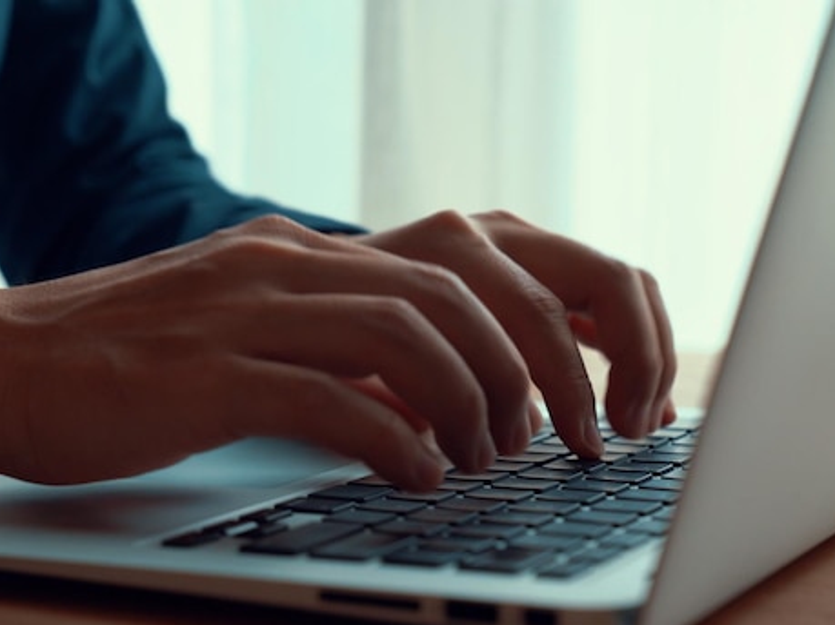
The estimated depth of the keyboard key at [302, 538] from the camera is 499 millimetres.
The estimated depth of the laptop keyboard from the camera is 532 millimetres.
